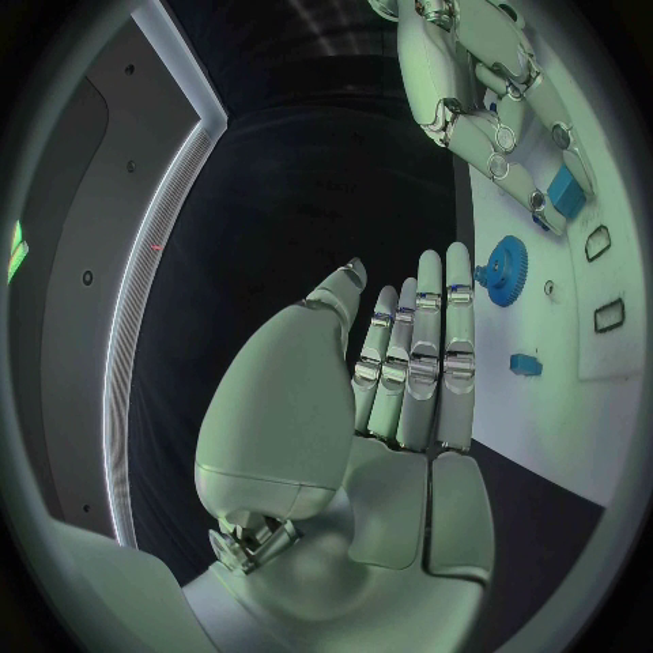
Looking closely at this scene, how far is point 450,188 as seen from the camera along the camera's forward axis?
0.558m

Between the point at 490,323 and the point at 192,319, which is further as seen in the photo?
the point at 192,319

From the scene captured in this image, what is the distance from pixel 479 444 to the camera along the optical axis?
139mm

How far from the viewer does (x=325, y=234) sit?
616 mm

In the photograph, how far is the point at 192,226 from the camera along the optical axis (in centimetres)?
79.9

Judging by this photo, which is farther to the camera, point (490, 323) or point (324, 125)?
point (324, 125)

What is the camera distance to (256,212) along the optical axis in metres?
0.703

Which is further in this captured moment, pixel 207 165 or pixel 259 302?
pixel 207 165

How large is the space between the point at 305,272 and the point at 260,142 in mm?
807

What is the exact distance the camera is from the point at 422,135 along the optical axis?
61.5cm

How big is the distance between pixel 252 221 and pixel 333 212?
13.86 inches

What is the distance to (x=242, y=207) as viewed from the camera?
73.0 cm

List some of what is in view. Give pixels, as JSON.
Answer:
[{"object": "small blue block", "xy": [563, 192]}]

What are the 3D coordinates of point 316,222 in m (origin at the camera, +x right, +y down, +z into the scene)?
(-0.048, -0.306, 0.633)

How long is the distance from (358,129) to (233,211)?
0.671 metres

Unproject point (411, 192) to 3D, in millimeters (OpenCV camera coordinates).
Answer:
(301, -398, 575)

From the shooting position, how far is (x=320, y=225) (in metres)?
0.628

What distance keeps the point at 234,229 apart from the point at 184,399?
24.53 inches
